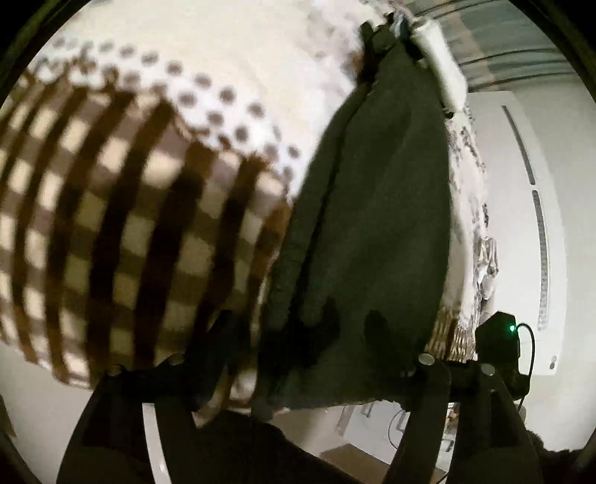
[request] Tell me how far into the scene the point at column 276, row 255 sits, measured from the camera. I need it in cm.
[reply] around 13.5cm
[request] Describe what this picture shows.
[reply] A wide-angle view from a gripper camera shows a long dark cloth lying beside a brown and cream checked fabric on a bed-like surface, with black gripper parts along the bottom edge.
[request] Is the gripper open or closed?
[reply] It looks open.
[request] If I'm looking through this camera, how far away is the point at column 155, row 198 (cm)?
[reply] around 8.8cm
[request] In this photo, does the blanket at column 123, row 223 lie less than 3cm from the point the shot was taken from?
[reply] no
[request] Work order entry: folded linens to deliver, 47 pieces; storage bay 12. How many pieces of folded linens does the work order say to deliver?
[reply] The work order says to deliver 47 pieces.
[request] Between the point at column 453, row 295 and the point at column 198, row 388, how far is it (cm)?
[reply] around 44.5cm
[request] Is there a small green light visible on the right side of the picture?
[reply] Yes, a small green light is glowing on a black device at the right.
